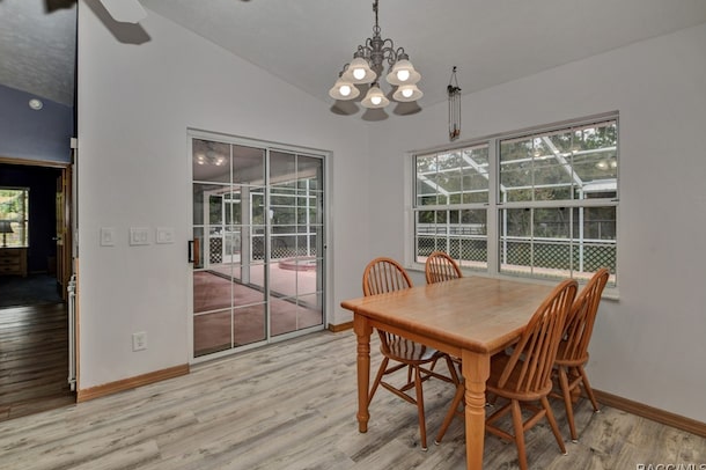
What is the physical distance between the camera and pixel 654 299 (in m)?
2.13

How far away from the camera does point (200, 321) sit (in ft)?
9.75

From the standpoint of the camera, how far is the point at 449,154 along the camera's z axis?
133 inches

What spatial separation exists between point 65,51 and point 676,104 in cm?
546

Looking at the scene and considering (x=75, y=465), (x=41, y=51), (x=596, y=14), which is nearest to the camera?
(x=75, y=465)

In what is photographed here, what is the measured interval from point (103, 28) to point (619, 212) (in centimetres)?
386

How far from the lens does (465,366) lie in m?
1.40

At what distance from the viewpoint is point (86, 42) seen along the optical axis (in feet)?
7.63

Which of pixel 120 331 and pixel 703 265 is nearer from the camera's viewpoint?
pixel 703 265

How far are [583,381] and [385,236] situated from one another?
2272mm

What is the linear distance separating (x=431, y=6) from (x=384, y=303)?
1.93 meters

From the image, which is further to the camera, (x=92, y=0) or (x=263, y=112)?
(x=263, y=112)

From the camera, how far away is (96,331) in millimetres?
2372

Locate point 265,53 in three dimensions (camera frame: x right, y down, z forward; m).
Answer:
(-0.77, -1.60, 2.95)

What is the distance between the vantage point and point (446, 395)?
7.91ft

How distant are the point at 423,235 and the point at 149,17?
3.08 meters

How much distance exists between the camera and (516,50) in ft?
8.00

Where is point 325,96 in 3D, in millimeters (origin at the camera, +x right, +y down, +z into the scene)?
(-291, -1466, 3541)

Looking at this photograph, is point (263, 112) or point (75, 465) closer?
point (75, 465)

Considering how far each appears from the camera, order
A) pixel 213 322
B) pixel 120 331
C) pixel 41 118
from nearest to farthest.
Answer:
pixel 120 331 < pixel 213 322 < pixel 41 118

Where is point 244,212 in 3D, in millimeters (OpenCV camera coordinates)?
(-1043, -215, 3197)

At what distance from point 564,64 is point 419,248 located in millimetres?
2041

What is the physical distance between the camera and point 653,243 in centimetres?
213
